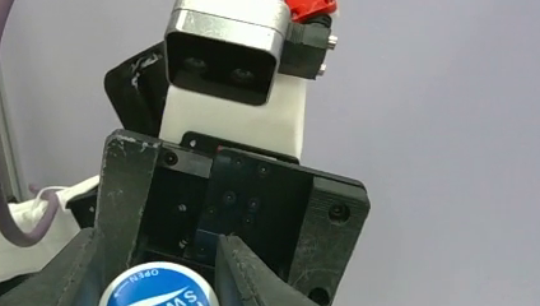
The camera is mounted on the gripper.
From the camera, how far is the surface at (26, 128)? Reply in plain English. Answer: The camera is separated from the surface at (26, 128) by 67.9 centimeters.
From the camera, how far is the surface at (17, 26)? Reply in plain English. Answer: The camera is separated from the surface at (17, 26) by 62.1 centimeters.
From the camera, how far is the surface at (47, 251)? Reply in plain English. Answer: The camera is separated from the surface at (47, 251) by 40.8 centimeters.
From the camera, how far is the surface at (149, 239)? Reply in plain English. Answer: The camera is separated from the surface at (149, 239) by 22.8 centimeters.
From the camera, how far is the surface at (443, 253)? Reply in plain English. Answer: The camera is separated from the surface at (443, 253) by 71.6 centimeters.
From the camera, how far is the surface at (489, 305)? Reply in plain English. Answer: The camera is separated from the surface at (489, 305) by 74.6 centimeters.
